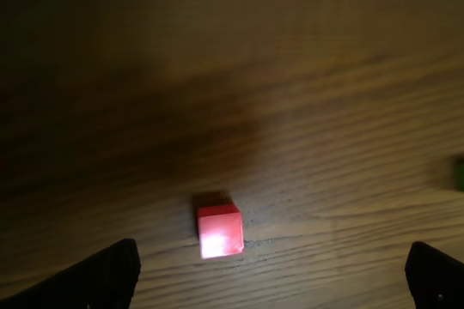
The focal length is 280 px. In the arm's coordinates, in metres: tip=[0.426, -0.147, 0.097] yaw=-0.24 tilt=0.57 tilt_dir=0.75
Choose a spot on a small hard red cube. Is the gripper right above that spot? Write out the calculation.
Small hard red cube: pixel (220, 218)
Going straight down, the gripper lands at: (235, 212)
Offset right in the picture ≈ -0.009 m
Offset up in the picture ≈ -0.003 m
Picture right, in the arm's axes = (cos(yaw), sin(yaw)) = (cos(-0.24), sin(-0.24)) = (0.971, -0.238)
Picture up, in the arm's axes = (-sin(yaw), cos(yaw)) = (0.238, 0.971)
Move = offset right * picture right + offset up * picture up = -0.009 * (0.971, -0.238) + (-0.003) * (0.238, 0.971) = (-0.009, -0.001) m
Goal = tip + move = (0.426, -0.147) + (-0.009, -0.001) = (0.417, -0.148) m
Length of the move = sqrt((-0.009)^2 + (-0.001)^2) = 0.009 m
Lined up (within 0.02 m)? 0.009 < 0.02, so yes
